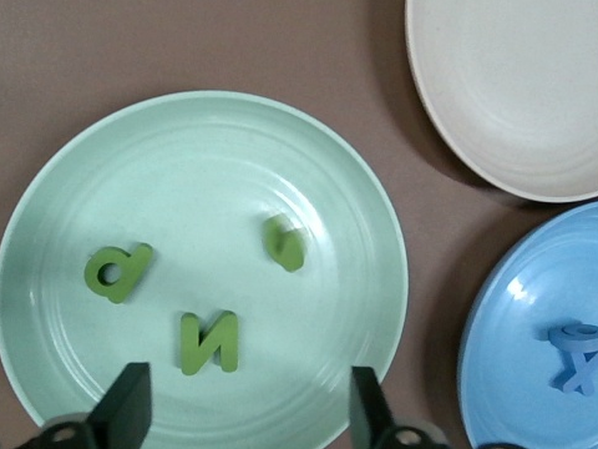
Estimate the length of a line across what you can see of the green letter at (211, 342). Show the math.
Physical span ≈ 2.8 cm
Opposite edges: (181, 342), (237, 342)
Span in pixels = 237 − 181 = 56 px
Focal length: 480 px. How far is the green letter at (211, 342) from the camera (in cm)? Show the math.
Depth = focal length × physical span / span in pixels = 480 × 2.8 / 56 = 24.0 cm
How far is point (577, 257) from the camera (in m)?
0.299
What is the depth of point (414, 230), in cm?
28.1
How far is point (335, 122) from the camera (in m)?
0.263
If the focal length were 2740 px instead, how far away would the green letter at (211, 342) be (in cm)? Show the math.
Depth = focal length × physical span / span in pixels = 2740 × 2.8 / 56 = 137.0 cm
